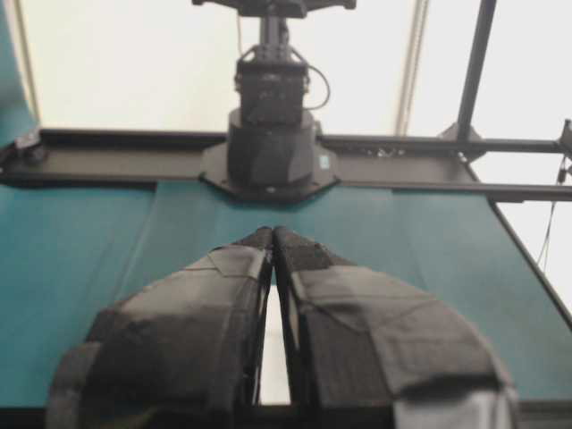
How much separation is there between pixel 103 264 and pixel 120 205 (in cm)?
14.2

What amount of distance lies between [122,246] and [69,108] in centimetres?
85.4

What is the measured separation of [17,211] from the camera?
0.776 metres

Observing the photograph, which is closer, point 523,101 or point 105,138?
point 105,138

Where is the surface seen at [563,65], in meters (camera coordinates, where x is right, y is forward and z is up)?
(0.699, 1.371, 0.353)

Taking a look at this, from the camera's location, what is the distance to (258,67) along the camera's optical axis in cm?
73.6

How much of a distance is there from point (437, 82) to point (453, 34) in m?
0.122

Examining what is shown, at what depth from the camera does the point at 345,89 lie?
1425 mm

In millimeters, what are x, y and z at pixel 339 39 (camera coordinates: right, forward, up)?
(153, 1360, 410)

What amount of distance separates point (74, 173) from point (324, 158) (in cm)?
37.6

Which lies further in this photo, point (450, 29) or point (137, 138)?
point (450, 29)

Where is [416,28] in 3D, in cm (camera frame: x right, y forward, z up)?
(33.4, 134.8, 43.5)

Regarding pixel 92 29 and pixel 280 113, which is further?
pixel 92 29

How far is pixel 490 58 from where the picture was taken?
1.367 m

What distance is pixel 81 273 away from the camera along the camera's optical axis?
0.661 metres

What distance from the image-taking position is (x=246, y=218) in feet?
2.519

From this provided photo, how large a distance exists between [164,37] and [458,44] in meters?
0.708

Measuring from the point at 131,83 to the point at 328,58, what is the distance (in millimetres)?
487

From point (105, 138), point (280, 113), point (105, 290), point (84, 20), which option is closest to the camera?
point (105, 290)

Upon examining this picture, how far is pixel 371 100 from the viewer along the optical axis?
144.2 centimetres

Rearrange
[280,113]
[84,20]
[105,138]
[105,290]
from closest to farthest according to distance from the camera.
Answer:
1. [105,290]
2. [280,113]
3. [105,138]
4. [84,20]

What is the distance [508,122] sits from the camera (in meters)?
1.437

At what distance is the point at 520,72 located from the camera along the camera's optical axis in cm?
138.3
